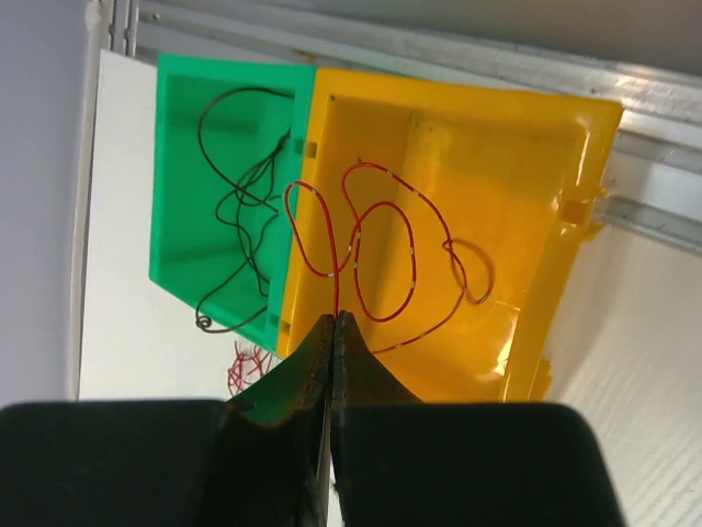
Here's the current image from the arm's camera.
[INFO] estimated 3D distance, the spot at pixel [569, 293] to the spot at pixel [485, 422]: 21.0 centimetres
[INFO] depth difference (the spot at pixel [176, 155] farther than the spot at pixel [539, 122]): 12.4 centimetres
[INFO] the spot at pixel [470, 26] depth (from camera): 24.4 centimetres
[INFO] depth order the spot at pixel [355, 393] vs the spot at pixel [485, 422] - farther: the spot at pixel [355, 393]
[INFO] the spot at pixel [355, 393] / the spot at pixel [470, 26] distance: 23.8 centimetres
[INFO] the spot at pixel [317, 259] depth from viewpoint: 21.7 centimetres
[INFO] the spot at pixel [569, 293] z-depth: 21.8 centimetres
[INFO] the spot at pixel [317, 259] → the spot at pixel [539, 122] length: 11.7 centimetres
